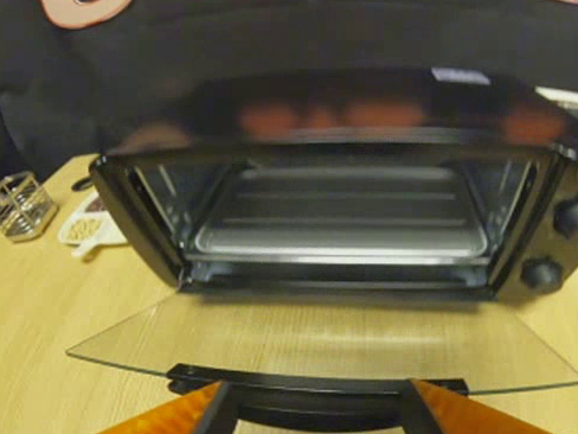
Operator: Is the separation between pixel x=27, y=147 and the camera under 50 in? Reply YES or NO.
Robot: YES
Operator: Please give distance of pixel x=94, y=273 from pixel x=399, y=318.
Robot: 14.0 in
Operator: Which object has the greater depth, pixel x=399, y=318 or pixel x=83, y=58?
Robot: Pixel x=83, y=58
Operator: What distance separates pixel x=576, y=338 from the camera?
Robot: 10.5 in
